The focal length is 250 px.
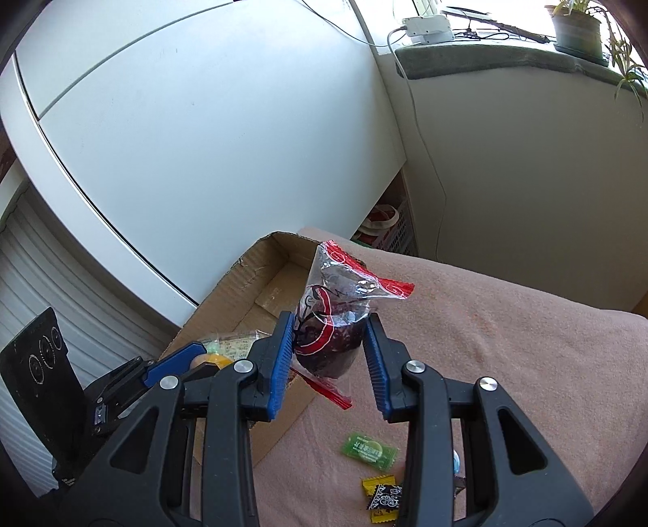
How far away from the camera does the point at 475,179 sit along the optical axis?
1.699ft

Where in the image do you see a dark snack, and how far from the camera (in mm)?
[332, 328], 101 mm

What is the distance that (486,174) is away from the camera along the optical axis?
0.49 meters

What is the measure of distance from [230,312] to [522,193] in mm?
651

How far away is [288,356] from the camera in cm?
9.4

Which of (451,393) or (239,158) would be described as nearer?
(451,393)

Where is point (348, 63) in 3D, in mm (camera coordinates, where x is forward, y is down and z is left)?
(396, -392, -47)

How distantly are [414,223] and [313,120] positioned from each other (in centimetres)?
54.8

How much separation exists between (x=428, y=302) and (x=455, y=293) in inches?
1.17

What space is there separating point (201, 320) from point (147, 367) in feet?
0.46

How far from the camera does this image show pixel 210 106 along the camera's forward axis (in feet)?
0.82

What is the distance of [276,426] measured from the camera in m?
0.18

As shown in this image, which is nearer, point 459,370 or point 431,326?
point 459,370

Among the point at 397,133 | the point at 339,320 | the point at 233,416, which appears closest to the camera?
the point at 233,416

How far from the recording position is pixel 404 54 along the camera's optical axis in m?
0.40

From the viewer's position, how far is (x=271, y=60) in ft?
0.94

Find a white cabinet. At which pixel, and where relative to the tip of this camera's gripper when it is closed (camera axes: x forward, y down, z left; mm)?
(202, 142), offset (132, -179, 154)

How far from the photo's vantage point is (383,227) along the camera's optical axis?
27.16 inches

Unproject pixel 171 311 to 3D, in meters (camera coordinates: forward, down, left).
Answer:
(0.274, 0.070, 0.199)
